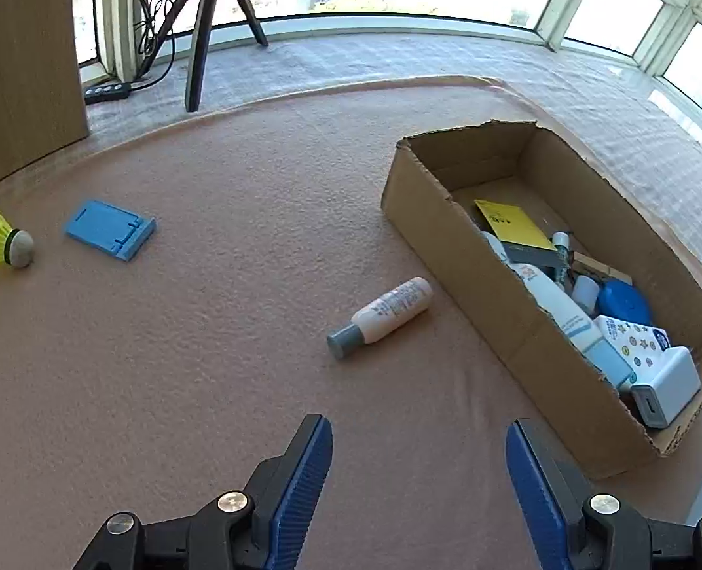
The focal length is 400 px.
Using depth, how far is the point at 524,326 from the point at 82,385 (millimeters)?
261

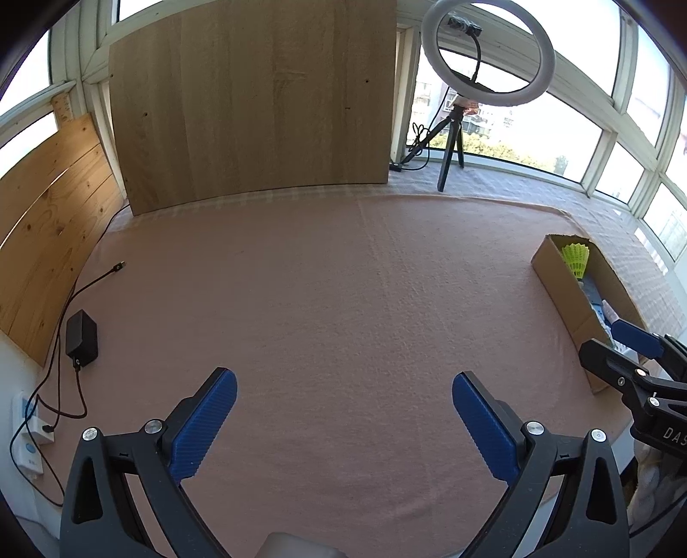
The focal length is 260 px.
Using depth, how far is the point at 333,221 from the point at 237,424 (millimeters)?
314

